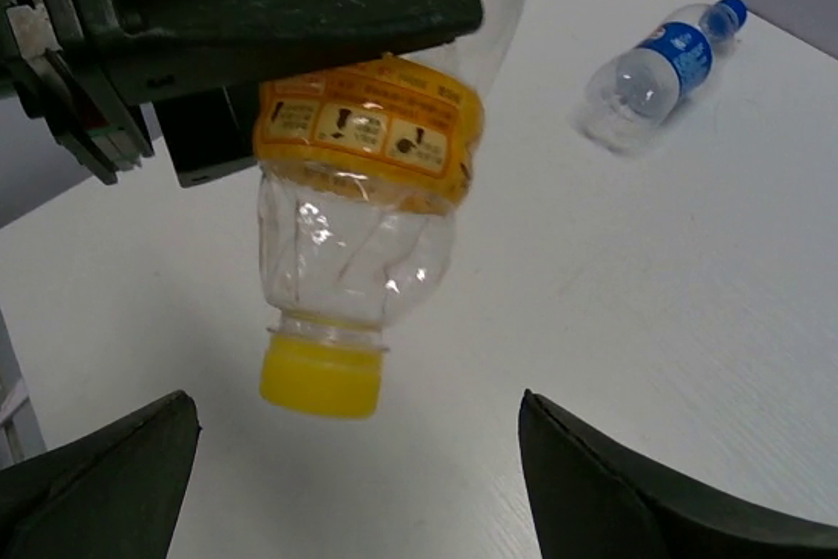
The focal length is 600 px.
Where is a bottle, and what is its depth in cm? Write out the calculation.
Pixel: (635, 91)
Edge pixels: (640, 45), (689, 93)
Apparent span = √((689 − 640)² + (93 − 45)²) = 69 px
Real span ≈ 5.4 cm
Distance = focal length × real span / apparent span = 600 × 5.4 / 69 = 47.0 cm
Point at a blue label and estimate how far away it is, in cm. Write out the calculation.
Pixel: (682, 45)
Edge pixels: (659, 27), (704, 79)
Apparent span = √((704 − 659)² + (79 − 27)²) = 69 px
Real span ≈ 5.4 cm
Distance = focal length × real span / apparent span = 600 × 5.4 / 69 = 47.0 cm
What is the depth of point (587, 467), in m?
0.101
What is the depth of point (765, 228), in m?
0.430
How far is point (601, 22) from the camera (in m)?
0.557
